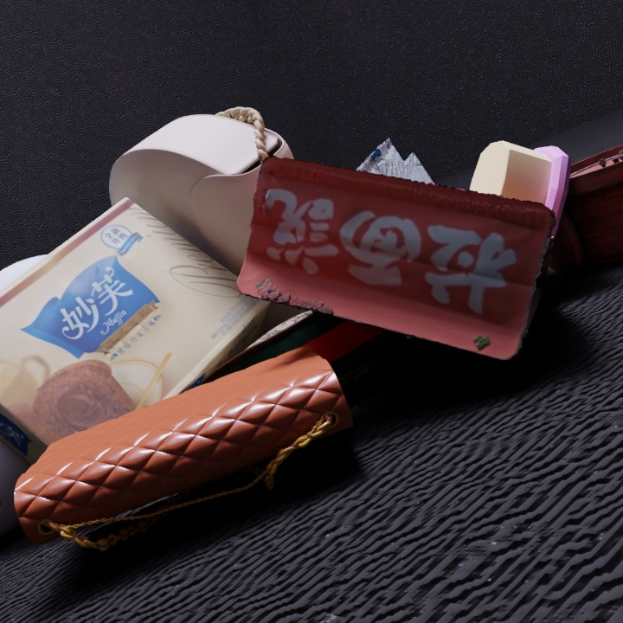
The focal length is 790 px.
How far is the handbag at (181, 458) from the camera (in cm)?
44.2
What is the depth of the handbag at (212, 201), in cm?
68.5
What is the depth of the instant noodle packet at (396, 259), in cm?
52.5
